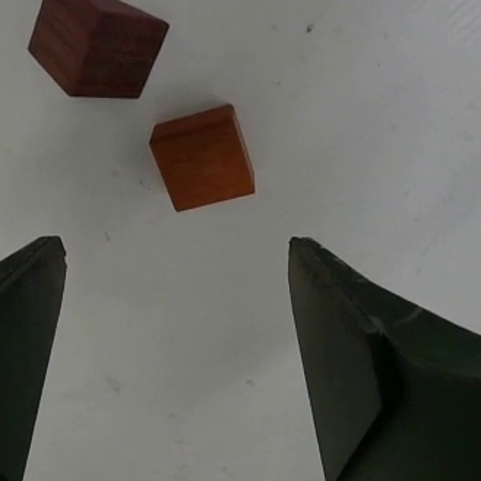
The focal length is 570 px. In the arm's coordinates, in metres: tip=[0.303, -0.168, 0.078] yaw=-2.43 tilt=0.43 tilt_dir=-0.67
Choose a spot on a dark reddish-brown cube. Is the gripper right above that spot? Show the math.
Dark reddish-brown cube: at (97, 46)
Spot straight below the gripper: (189, 166)
Error right in the picture ≈ -0.027 m
Error up in the picture ≈ 0.043 m
Picture right, in the arm's axes = (cos(yaw), sin(yaw)) = (cos(-2.43), sin(-2.43)) = (-0.757, -0.653)
Picture up, in the arm's axes = (-sin(yaw), cos(yaw)) = (0.653, -0.757)
Move = error right × picture right + error up × picture up = -0.027 × (-0.757, -0.653) + 0.043 × (0.653, -0.757) = (0.049, -0.015) m
Target = tip + move = (0.303, -0.168) + (0.049, -0.015) = (0.352, -0.183) m
Distance to move = √(0.049² + (-0.015)²) = 0.051 m
Lined up (within 0.02 m)? 0.051 ≥ 0.02, so no
